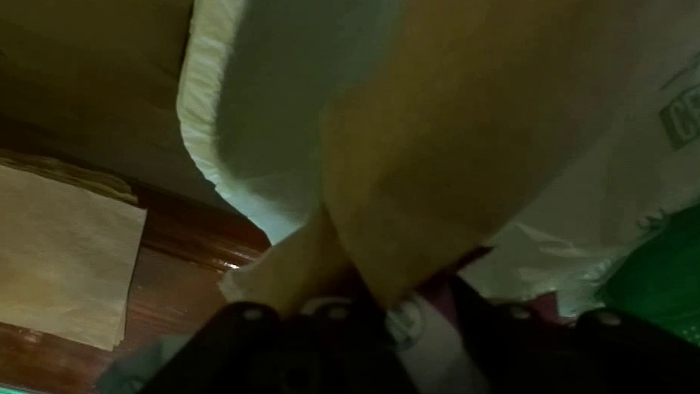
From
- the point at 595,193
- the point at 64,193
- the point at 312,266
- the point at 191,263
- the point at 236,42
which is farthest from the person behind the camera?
the point at 191,263

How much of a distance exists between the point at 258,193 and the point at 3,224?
195 mm

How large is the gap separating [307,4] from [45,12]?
0.960ft

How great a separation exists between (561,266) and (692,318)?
51 millimetres

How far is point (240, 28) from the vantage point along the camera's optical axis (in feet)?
0.611

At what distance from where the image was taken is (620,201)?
8.78 inches

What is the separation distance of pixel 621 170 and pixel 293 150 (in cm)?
12.9

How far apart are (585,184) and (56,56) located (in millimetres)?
387

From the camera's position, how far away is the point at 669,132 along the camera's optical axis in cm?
22.1

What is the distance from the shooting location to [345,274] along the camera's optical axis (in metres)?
0.141

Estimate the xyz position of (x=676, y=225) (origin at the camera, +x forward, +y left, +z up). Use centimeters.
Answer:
(22.9, -12.6, -1.2)

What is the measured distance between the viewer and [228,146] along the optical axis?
22.4cm

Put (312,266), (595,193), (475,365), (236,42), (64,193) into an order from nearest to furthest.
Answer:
1. (475,365)
2. (312,266)
3. (236,42)
4. (595,193)
5. (64,193)

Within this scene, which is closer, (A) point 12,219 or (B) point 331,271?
(B) point 331,271

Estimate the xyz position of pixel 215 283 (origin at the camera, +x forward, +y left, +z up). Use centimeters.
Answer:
(37.8, 9.4, -6.0)

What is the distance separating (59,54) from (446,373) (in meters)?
0.417

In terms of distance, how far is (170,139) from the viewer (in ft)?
1.566

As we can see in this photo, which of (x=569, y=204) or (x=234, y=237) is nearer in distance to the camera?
(x=569, y=204)

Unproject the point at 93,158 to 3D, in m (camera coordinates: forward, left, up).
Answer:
(0.493, 0.234, 0.036)

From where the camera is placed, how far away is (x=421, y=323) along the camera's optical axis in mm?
123

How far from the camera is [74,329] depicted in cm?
39.9

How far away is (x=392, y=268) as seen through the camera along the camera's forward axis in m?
0.129

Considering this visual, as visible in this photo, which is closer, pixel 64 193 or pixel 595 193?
pixel 595 193
